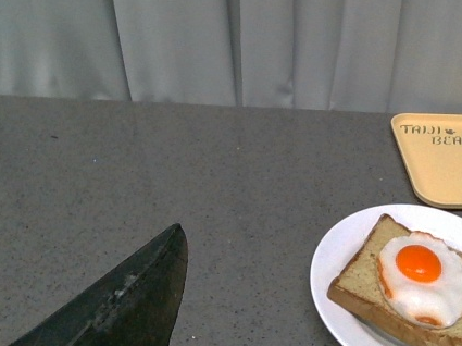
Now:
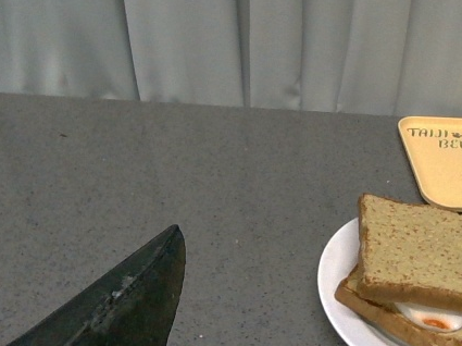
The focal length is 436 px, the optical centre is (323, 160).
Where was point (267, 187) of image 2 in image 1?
[260, 186]
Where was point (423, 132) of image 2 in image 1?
[416, 128]
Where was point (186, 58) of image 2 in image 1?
[177, 57]
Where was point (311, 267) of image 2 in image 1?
[304, 266]
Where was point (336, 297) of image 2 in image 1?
[328, 296]
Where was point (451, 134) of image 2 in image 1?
[444, 130]
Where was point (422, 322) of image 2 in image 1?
[415, 319]
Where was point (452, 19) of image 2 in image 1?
[444, 15]
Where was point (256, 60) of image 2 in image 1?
[247, 59]
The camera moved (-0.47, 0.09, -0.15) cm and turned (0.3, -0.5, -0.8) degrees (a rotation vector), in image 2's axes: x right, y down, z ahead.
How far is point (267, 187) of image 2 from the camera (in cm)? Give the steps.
Same point in image 1: (260, 186)
Lens distortion: small
Without the rotation = (260, 186) rotated by (-0.3, 0.5, 0.8) degrees = (263, 187)
Shift in x = 263 − 267 = -4 px, too small to triangulate
Estimated depth ≈ 54.7 cm
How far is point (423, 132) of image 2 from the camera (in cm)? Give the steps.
Same point in image 1: (416, 128)
Lens distortion: small
Without the rotation = (416, 128) rotated by (-0.3, 0.5, 0.8) degrees = (420, 132)
Shift in x = 420 − 423 = -3 px, too small to triangulate
Estimated depth ≈ 69.6 cm
